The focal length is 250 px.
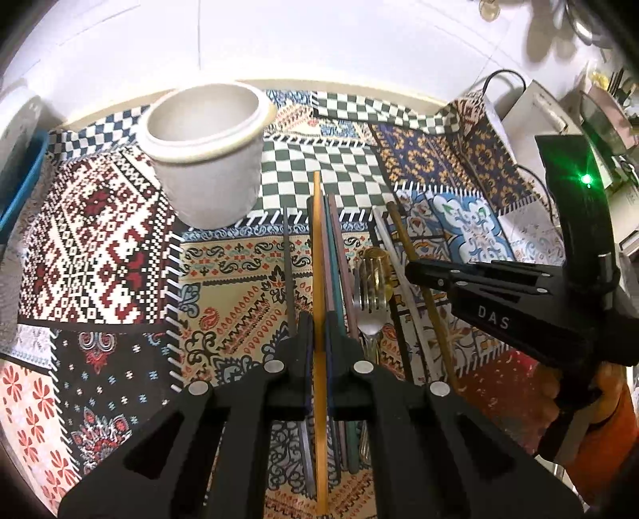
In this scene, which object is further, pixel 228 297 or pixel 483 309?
pixel 228 297

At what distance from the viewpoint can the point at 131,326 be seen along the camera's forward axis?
0.461 feet

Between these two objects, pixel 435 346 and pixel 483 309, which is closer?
pixel 483 309

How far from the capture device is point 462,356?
187 millimetres

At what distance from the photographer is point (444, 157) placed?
0.32m

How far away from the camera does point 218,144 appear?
0.11 meters

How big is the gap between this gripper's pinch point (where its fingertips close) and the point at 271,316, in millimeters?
54

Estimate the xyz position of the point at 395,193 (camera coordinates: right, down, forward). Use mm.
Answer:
(81, -69, 249)

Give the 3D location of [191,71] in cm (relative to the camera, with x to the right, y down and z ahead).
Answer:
(-16.2, -23.5, 21.0)

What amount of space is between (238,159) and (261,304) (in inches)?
3.96

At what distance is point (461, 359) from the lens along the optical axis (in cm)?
18.5

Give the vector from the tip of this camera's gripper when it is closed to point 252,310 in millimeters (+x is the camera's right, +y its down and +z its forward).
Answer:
(-48, 4, 39)

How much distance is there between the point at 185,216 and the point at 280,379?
0.15 metres

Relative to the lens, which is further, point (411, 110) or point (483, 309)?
point (411, 110)

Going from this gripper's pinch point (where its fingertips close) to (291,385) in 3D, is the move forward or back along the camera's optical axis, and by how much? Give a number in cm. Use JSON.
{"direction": "back", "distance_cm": 5.9}

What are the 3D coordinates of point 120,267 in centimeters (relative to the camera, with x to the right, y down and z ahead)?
(-16.8, 0.8, 15.6)

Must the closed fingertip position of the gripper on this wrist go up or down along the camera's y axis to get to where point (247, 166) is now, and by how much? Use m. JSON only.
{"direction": "up", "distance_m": 0.095}

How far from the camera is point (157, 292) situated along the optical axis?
0.16m

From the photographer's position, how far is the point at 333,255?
7.88 inches

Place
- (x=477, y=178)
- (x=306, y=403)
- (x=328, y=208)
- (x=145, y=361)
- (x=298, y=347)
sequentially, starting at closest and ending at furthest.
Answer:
(x=306, y=403) → (x=298, y=347) → (x=145, y=361) → (x=328, y=208) → (x=477, y=178)

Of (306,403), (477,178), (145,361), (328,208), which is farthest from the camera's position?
(477,178)

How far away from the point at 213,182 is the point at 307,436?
7.15 inches

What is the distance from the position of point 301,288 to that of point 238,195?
84 mm

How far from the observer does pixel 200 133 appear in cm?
15.5

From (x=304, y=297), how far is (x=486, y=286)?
0.12 m

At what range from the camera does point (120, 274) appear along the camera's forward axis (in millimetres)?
153

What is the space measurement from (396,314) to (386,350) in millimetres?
32
